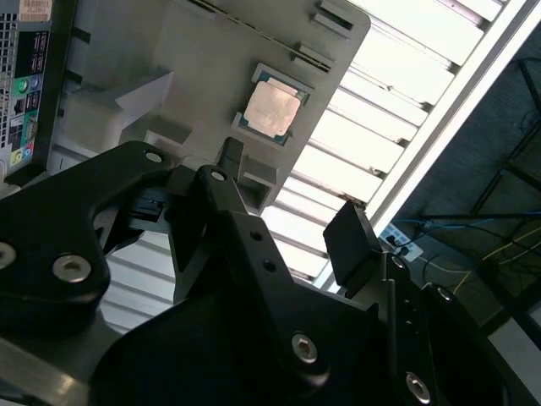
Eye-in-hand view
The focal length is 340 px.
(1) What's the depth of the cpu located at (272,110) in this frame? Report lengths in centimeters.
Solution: Around 30.5 centimeters.
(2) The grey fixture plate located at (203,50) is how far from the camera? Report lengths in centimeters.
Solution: It's roughly 29.6 centimeters from the lens.
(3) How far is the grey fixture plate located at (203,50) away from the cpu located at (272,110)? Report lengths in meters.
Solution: Roughly 0.081 meters.
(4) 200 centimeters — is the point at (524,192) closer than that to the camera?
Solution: Yes
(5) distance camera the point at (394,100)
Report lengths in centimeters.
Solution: Approximately 32.2 centimeters.
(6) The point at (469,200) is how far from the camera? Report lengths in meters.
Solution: Roughly 1.290 meters from the viewpoint.
